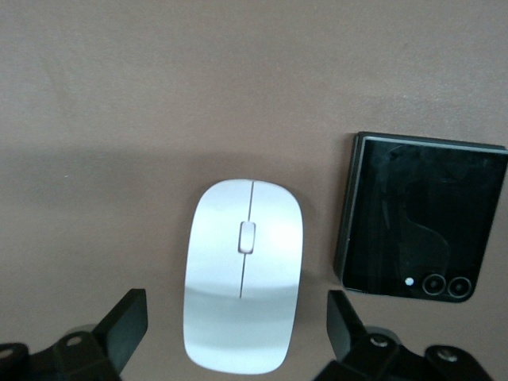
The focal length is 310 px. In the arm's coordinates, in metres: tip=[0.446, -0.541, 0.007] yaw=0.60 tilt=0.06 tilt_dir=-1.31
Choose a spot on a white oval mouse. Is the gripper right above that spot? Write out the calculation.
White oval mouse: pixel (243, 286)
Going straight down, the gripper lands at: (237, 310)
Error right in the image ≈ 0.005 m
Error up in the image ≈ 0.020 m
Image right, in the arm's axes = (cos(yaw), sin(yaw)) = (cos(0.60), sin(0.60)) = (0.825, 0.565)
Image up, in the arm's axes = (-sin(yaw), cos(yaw)) = (-0.565, 0.825)
Move = error right * image right + error up * image up = 0.005 * (0.825, 0.565) + 0.020 * (-0.565, 0.825) = (-0.007, 0.019) m
Target = tip + move = (0.446, -0.541) + (-0.007, 0.019) = (0.439, -0.522) m
Distance to move = sqrt((-0.007)^2 + 0.019^2) = 0.02025 m
Lined up (within 0.02 m)? 0.02025 >= 0.02, so no
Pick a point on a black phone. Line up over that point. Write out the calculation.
Black phone: pixel (421, 217)
Going straight down, the gripper lands at: (237, 310)
Error right in the image ≈ 0.091 m
Error up in the image ≈ 0.052 m
Image right, in the arm's axes = (cos(yaw), sin(yaw)) = (cos(0.60), sin(0.60)) = (0.825, 0.565)
Image up, in the arm's axes = (-sin(yaw), cos(yaw)) = (-0.565, 0.825)
Move = error right * image right + error up * image up = 0.091 * (0.825, 0.565) + 0.052 * (-0.565, 0.825) = (0.046, 0.094) m
Target = tip + move = (0.446, -0.541) + (0.046, 0.094) = (0.492, -0.447) m
Distance to move = sqrt(0.046^2 + 0.094^2) = 0.105 m
Lined up before moving (within 0.02 m)? 0.105 >= 0.02, so no
